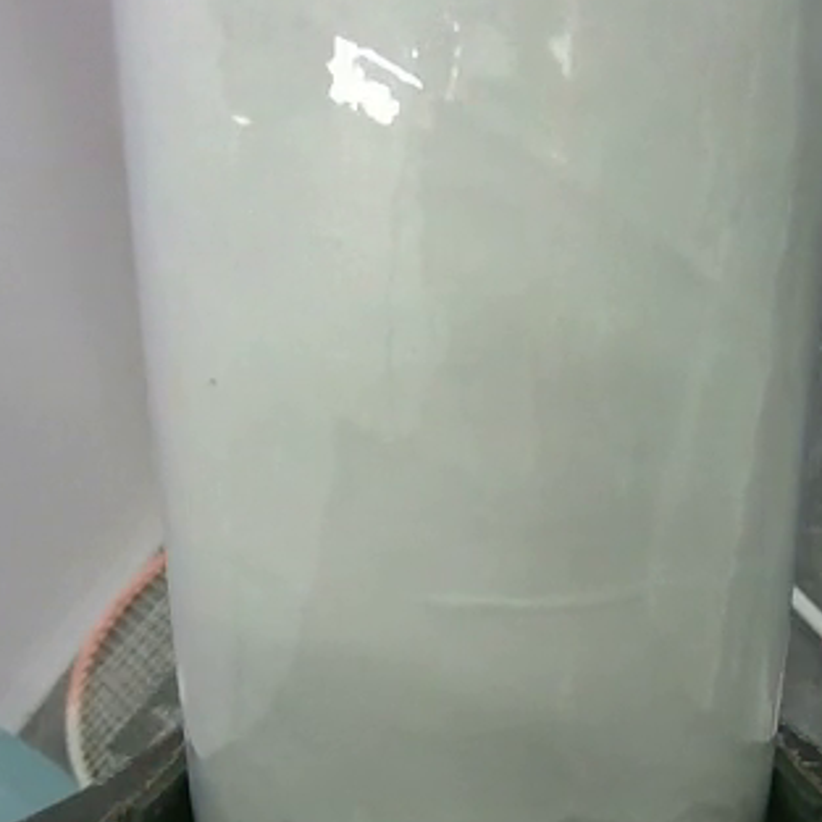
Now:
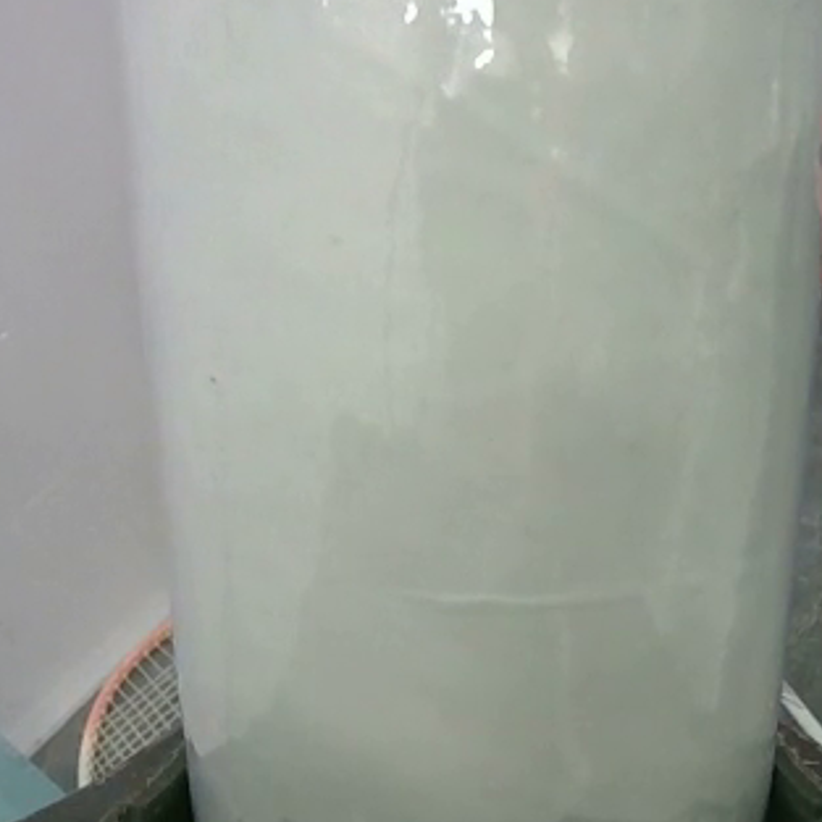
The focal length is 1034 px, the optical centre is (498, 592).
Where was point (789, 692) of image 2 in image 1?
hidden
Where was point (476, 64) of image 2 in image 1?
moved
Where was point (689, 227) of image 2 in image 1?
moved
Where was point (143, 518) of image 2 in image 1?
[96, 475]
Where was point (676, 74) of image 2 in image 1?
moved
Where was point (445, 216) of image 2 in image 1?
moved
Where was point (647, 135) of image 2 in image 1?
moved
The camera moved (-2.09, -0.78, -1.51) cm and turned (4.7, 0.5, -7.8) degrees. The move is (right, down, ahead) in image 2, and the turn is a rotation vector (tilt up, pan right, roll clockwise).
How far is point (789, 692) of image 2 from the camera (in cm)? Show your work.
Match in image 1: hidden, so can't triangulate
Depth by eye: about 45.4 cm
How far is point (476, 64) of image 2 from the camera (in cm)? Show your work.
Match in image 1: it moved, so can't triangulate
Depth by eye: about 7.1 cm
